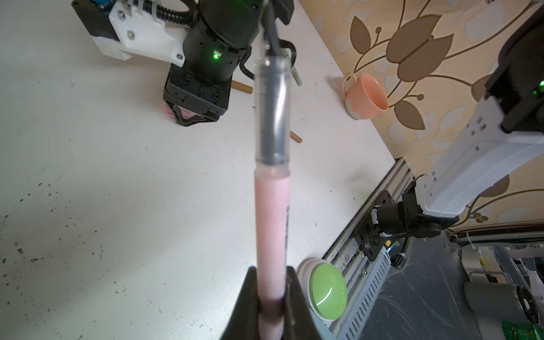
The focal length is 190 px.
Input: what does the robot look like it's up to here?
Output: Handling items on a table
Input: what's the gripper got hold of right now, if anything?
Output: It's holding a long, thin object with a pink lower part and a clear-looking section above it.
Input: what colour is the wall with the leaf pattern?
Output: The wall is beige with brown and pale leaves.
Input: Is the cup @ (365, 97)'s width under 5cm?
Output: No.
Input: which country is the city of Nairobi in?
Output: Nairobi is in Kenya.
